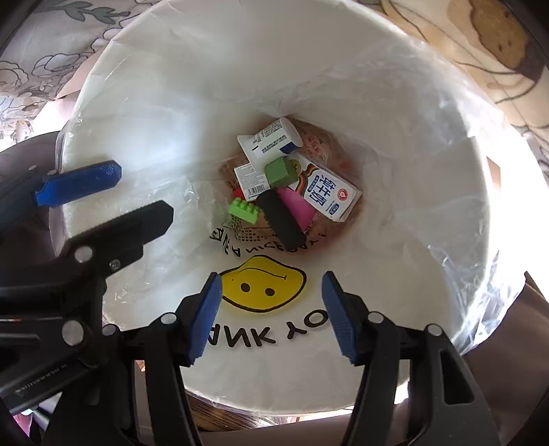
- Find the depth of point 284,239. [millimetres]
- I'd say 296 mm.
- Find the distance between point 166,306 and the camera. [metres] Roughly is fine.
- It's about 0.17 m away.
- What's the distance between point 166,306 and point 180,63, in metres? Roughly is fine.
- roughly 0.20 m
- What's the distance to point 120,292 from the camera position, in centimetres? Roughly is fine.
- It's 14 cm away.
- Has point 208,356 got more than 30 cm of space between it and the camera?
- no
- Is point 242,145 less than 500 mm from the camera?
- yes
